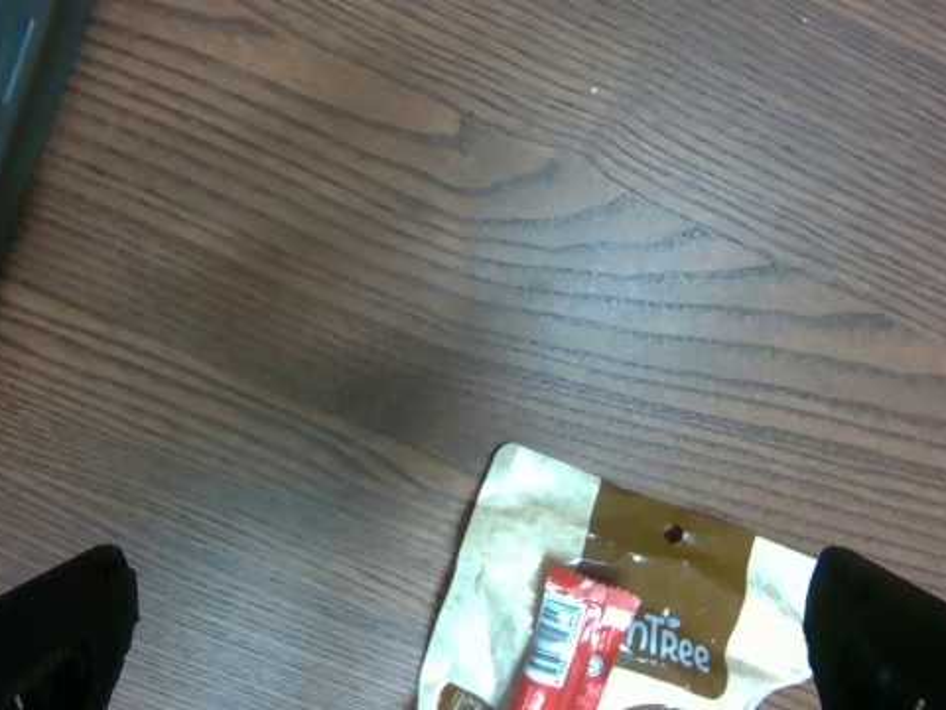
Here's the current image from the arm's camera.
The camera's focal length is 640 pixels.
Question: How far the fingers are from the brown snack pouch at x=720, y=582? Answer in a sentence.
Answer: From the end effector fingertips to the brown snack pouch at x=720, y=582 it is 7.9 in.

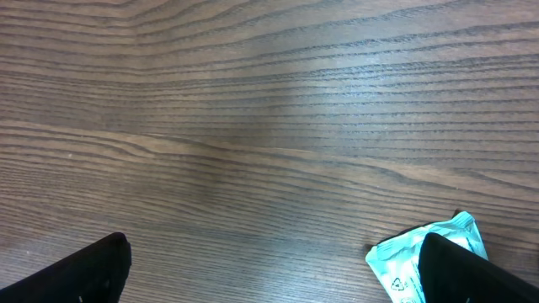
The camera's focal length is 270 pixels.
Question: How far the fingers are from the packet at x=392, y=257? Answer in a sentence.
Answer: From the end effector fingertips to the packet at x=392, y=257 it is 6.3 in.

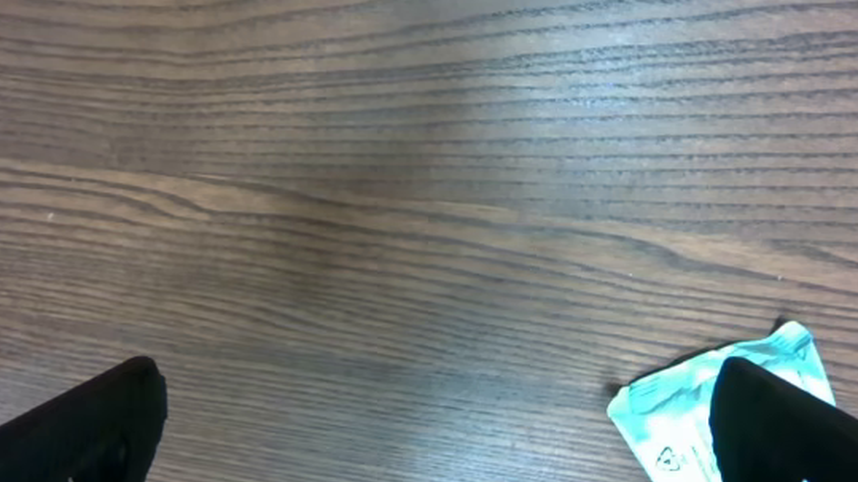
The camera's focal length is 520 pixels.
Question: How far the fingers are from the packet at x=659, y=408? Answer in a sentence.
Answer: From the end effector fingertips to the packet at x=659, y=408 it is 6.2 in.

